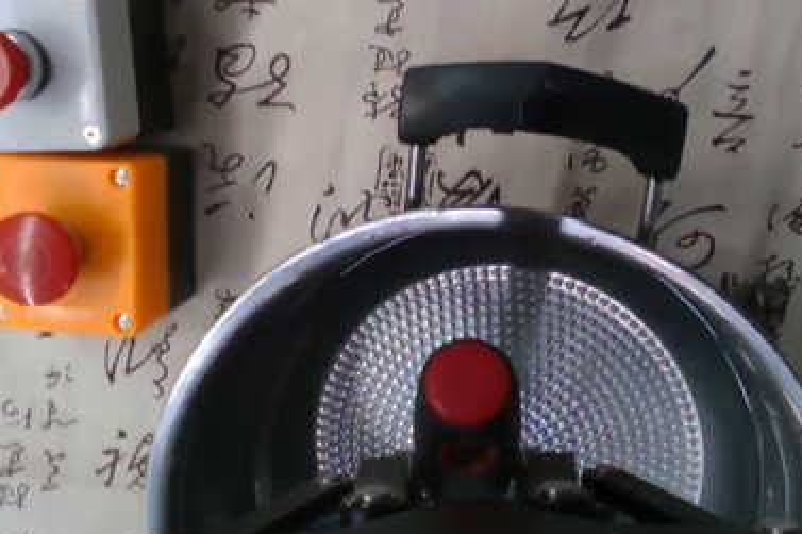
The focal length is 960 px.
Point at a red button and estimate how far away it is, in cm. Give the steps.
Location: (30, 243)
Opposite edges: (31, 213), (31, 305)
Size in pixels = 305 − 213 = 92 px
Real size ≈ 3.8 cm
Depth = focal length × real size ÷ size in pixels = 960 × 3.8 ÷ 92 = 39.7 cm
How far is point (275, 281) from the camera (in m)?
0.373
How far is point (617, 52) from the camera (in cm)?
43.9
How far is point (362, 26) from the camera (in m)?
0.447
